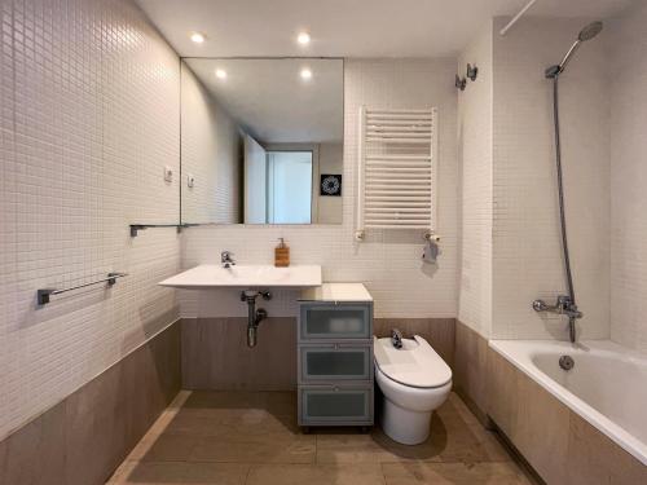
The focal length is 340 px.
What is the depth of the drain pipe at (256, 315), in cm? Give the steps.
Edges: (254, 290), (252, 347)
True size ≈ 35.9 cm
Apparent size = √((254 − 252)² + (347 − 290)²) = 57 px
Distance from the camera = focal length × true size ÷ apparent size = 340 × 35.9 ÷ 57 = 214.1 cm
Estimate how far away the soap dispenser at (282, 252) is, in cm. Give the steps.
Edges: (282, 237), (281, 267)
True size ≈ 20.2 cm
Apparent size = √((282 − 281)² + (267 − 237)²) = 30 px
Distance from the camera = focal length × true size ÷ apparent size = 340 × 20.2 ÷ 30 = 228.9 cm
